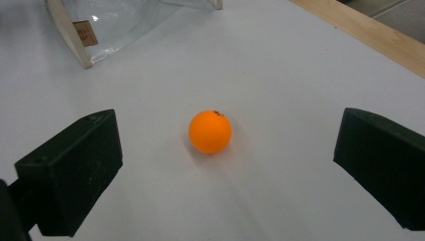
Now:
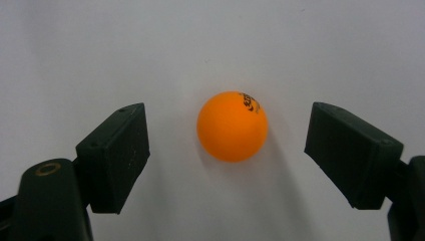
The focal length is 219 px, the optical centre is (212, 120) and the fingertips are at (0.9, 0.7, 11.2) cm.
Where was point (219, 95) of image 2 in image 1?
[201, 113]
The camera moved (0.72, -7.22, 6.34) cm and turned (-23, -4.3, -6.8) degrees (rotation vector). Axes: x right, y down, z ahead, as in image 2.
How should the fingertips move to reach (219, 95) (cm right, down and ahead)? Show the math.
Match in image 1: (201, 113)
Lens distortion: small
Without the rotation = (201, 113) rotated by (23, 4.3, 6.8) degrees = (224, 18)
Shift in y = 18 - 95 = -77 px
Pixels from centre = 18 - 120 = -102 px
Depth = (focal length * move down - pixels from centre * move ahead) / shift = (219 * (-7.22) - (-102) * 6.34) / (-77) = (-1581.18 - (-646.68)) / (-77) = -934.5 / (-77) = 12.1 cm
Right of the camera = (x - centre x) * depth / focal length = (219 - 212) * 12.1 / 219 = 0.4 cm
Down from the camera = (y - centre y) * depth / focal length = (95 - 120) * 12.1 / 219 = -1.4 cm
Offset = (right, down, depth) - fingertips = (0.4, -1.4, 12.1) - (0.9, 0.7, 11.2) = (-0.5, -2.1, 0.9) cm
Would closing now pinch that exact spot? maybe
